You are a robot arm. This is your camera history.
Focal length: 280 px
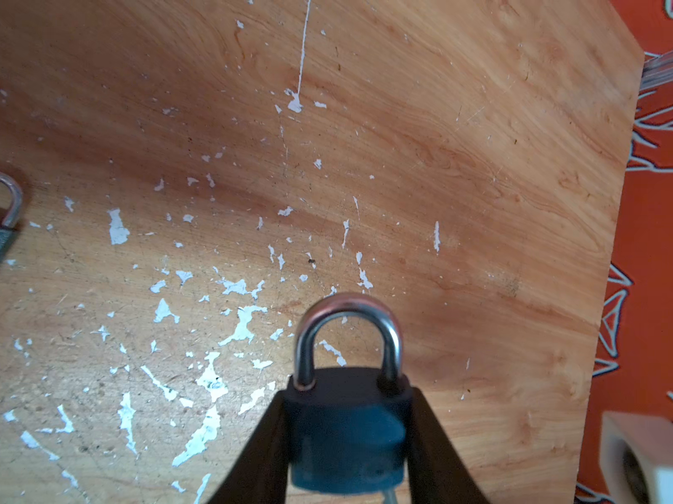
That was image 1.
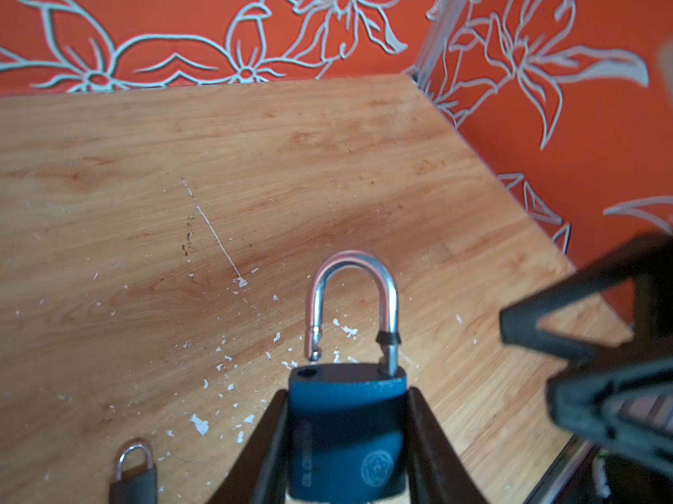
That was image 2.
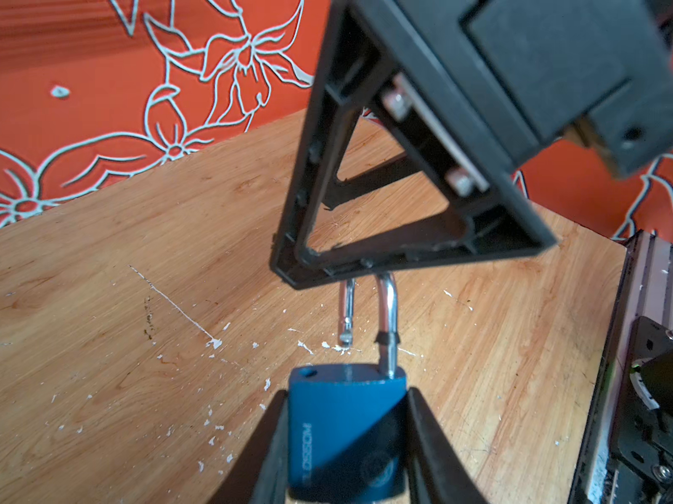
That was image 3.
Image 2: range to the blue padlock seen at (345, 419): 3.4 inches
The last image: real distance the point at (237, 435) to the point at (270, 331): 4.0 inches
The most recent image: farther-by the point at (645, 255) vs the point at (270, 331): 4.2 inches
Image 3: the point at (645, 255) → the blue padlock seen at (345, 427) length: 24.6 inches
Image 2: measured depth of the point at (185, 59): 19.0 inches
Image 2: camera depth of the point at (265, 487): 2.6 inches
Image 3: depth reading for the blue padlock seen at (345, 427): 3.4 inches
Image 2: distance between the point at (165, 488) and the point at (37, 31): 21.5 inches
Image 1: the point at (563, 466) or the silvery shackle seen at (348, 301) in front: the silvery shackle seen at (348, 301)
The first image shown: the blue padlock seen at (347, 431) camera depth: 3.2 inches
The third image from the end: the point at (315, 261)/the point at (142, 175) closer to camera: the point at (142, 175)
